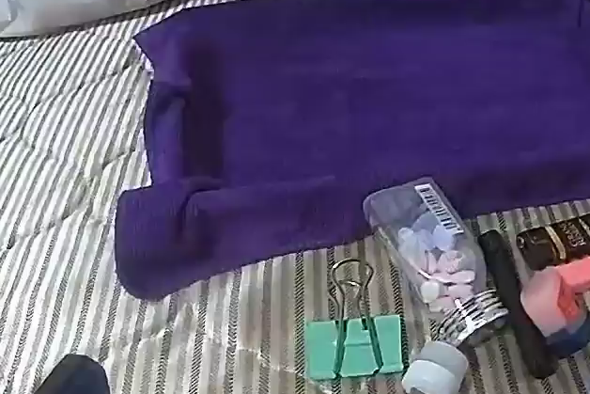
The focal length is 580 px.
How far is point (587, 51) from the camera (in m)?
0.433
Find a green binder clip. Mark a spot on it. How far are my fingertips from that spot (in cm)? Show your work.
Where the fingertips would meet: pixel (350, 345), depth: about 13.1 cm
Green binder clip: pixel (348, 346), depth: about 24.5 cm
Ahead = object depth - fingertip depth = 24.5 - 13.1 = 11.4 cm
Right of the fingertips: about -0.1 cm
Down from the fingertips: about 3.1 cm
Total distance = sqrt(ahead^2 + right^2 + down^2) = sqrt(11.4^2 + (-0.1)^2 + 3.1^2) = 11.8 cm
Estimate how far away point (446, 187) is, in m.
0.294
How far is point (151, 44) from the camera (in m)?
0.385
